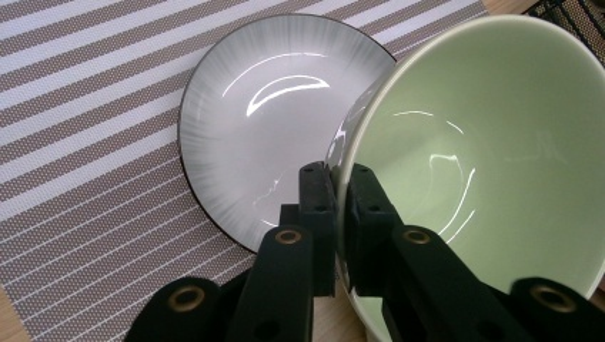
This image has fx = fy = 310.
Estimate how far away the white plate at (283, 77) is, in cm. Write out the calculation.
Actual size ≈ 16.0 cm
Edge pixels: (199, 200), (329, 19)
Size in pixels = √((329 − 199)² + (200 − 19)²) = 223 px
Depth = focal length × actual size / size in pixels = 310 × 16.0 / 223 = 22.2 cm
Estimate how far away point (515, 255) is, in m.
0.166
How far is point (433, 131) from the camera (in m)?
0.174
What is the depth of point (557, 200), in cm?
15.9
